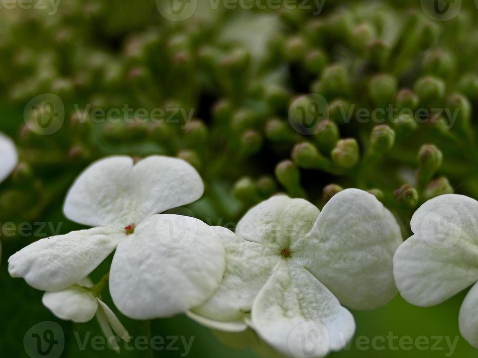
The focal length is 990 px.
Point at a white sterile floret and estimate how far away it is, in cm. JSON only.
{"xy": [136, 236], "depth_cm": 10.1}
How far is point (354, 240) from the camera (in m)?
0.100
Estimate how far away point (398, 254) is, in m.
0.098
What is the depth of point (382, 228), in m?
0.100
